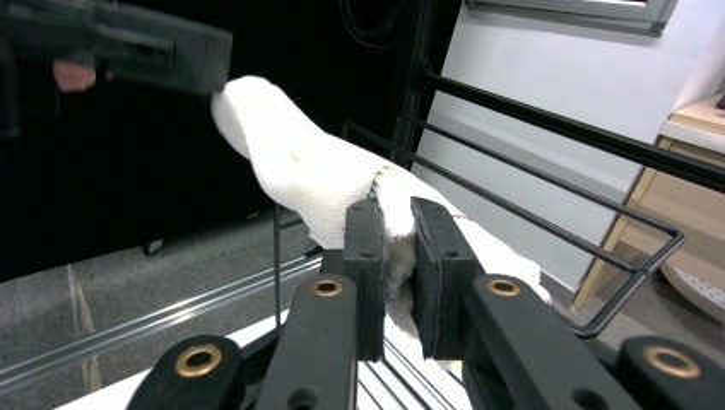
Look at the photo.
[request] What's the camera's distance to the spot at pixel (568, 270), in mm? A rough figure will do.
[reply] 1316
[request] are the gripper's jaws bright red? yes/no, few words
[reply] No, they're black
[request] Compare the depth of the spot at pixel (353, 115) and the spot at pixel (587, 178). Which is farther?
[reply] spot at pixel (353, 115)
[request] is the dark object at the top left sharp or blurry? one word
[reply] Blurry
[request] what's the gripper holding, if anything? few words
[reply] a white piece of fabric
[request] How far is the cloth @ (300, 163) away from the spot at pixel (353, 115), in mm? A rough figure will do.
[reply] 1352
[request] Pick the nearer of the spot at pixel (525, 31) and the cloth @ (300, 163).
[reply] cloth @ (300, 163)
